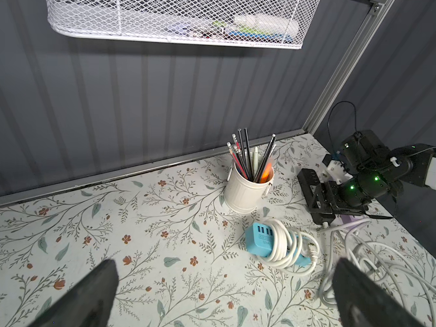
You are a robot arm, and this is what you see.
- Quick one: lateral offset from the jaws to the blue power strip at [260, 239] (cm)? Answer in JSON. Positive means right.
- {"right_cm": 7.3}
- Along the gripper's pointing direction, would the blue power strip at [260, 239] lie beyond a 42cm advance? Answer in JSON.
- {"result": false}
